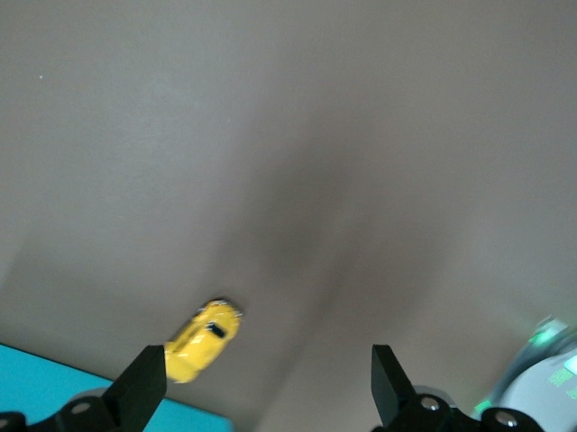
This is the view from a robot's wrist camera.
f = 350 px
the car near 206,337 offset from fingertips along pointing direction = 20.7cm
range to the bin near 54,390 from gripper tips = 30.4cm
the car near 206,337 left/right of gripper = Left
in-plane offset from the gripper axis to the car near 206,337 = Left by 8.3cm, then down by 8.4cm
